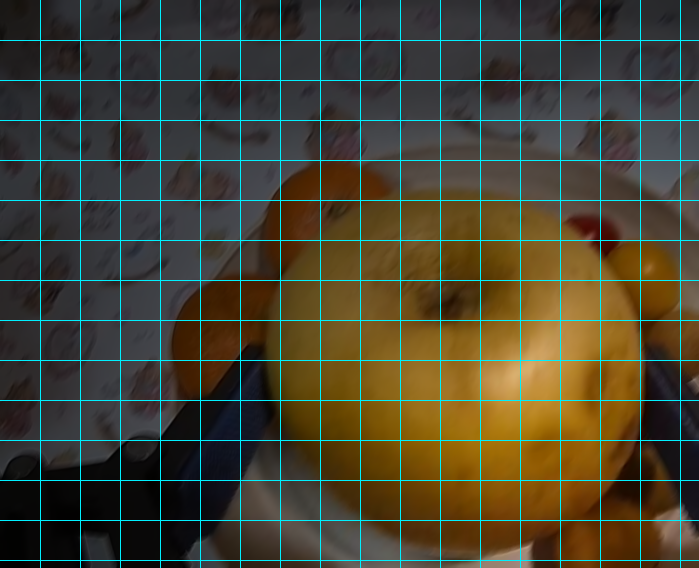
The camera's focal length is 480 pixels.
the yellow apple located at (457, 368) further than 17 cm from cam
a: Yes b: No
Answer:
b
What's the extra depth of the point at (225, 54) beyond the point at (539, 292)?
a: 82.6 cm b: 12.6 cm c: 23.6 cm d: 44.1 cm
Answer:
b
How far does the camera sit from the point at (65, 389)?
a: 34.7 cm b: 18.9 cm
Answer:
b
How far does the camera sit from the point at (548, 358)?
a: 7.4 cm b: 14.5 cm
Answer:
a
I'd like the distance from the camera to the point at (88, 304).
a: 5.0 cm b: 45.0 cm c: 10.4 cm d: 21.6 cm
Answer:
d
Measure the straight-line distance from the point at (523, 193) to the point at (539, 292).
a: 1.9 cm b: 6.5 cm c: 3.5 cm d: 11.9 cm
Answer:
d
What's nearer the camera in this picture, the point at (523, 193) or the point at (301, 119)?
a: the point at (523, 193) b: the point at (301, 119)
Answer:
a
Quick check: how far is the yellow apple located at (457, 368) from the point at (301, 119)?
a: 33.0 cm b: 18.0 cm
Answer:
b
